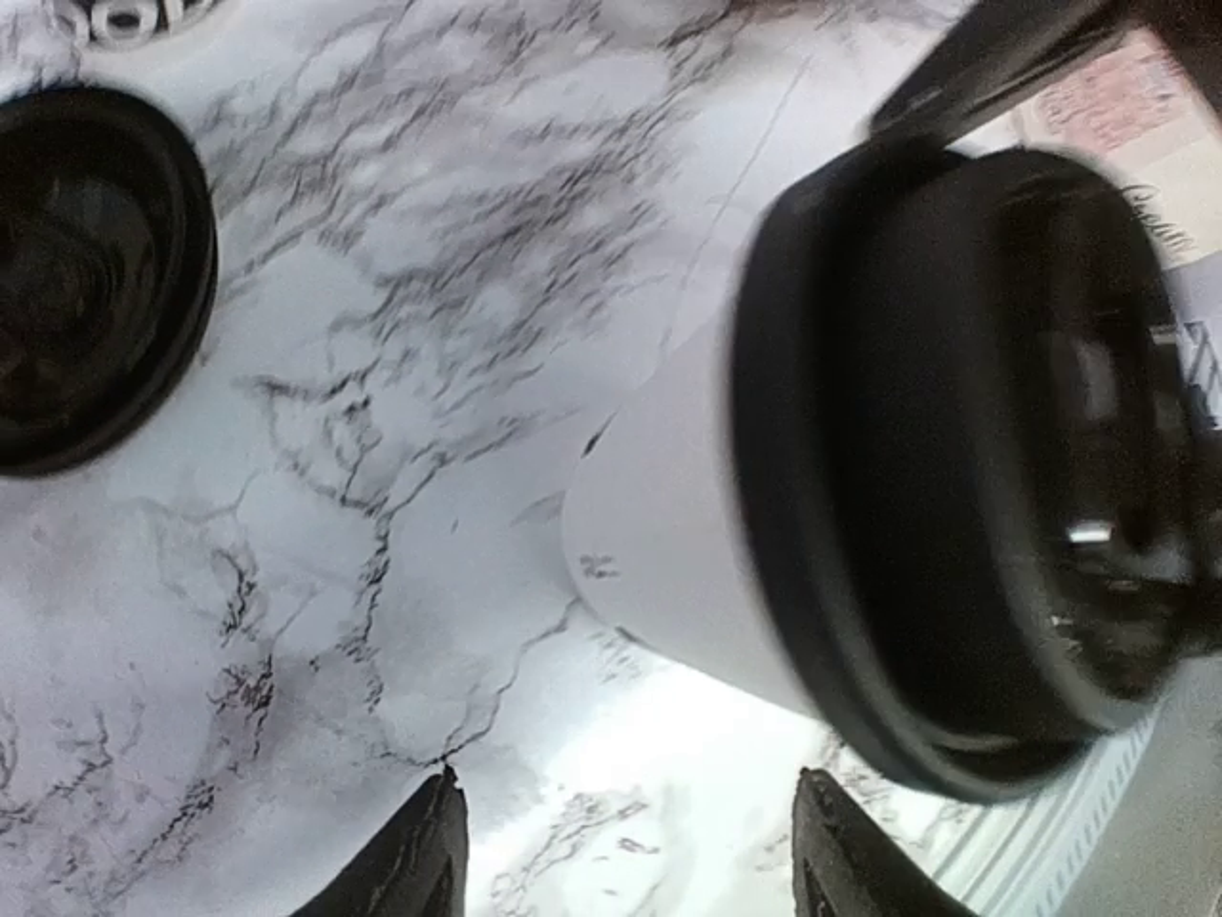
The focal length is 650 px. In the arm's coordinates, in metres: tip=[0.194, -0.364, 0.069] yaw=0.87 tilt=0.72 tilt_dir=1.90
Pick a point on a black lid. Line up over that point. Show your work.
Black lid: at (107, 228)
Where the gripper would land: (528, 731)
Gap right in the picture ~ -0.109 m
Gap up in the picture ~ 0.112 m
Picture right, in the arm's axes = (cos(yaw), sin(yaw)) = (cos(0.87), sin(0.87)) = (0.645, 0.764)
Picture up, in the arm's axes = (-sin(yaw), cos(yaw)) = (-0.764, 0.645)
Move = gap right * picture right + gap up * picture up = -0.109 * (0.645, 0.764) + 0.112 * (-0.764, 0.645) = (-0.156, -0.011) m
Goal = tip + move = (0.194, -0.364) + (-0.156, -0.011) = (0.038, -0.375) m
Distance to move = sqrt((-0.156)**2 + (-0.011)**2) = 0.156 m
Already lined up (within 0.02 m)? 0.156 >= 0.02, so no
